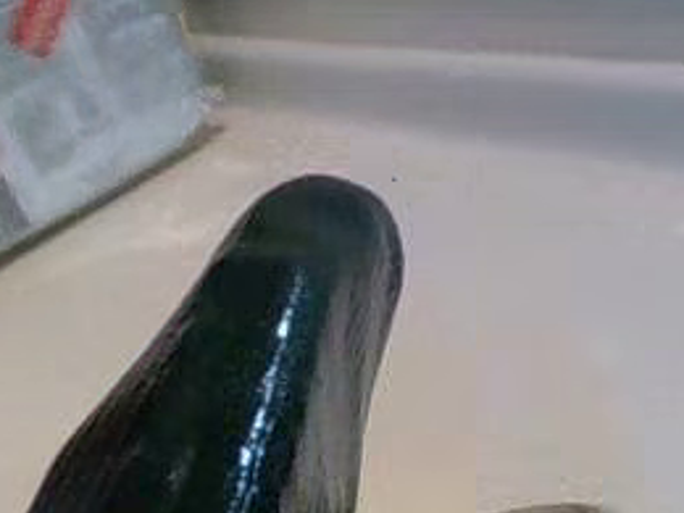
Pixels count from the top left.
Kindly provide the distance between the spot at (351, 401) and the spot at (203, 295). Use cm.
1.6 cm
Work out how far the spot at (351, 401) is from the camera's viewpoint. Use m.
0.087 m
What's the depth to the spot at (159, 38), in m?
0.445 m
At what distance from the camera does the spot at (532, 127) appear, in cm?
36.5 cm
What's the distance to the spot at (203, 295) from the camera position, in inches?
3.2 in
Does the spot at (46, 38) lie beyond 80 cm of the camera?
no
